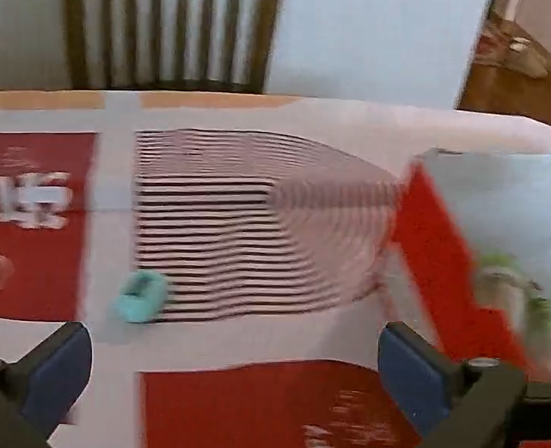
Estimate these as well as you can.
Q1. In three-dimensional space, how far apart are the surface at column 508, row 179 and the surface at column 355, row 124 in cm?
A1. roughly 21.3 cm

Q2. In three-dimensional space, how far apart are the surface at column 8, row 112 and the surface at column 152, row 447 in cm?
A2. roughly 36.3 cm

Q3. In three-dimensional space, how far apart are the surface at column 196, row 3 and the surface at column 343, row 362 in cm?
A3. roughly 95.2 cm

Q4. Relative to the camera, is the surface at column 355, row 124 farther off than the surface at column 343, row 362? Answer yes or no.
A4. yes

Q5. Find the distance between the surface at column 8, row 112 and the camera. Measure in cm.
A5. roughly 50.5 cm

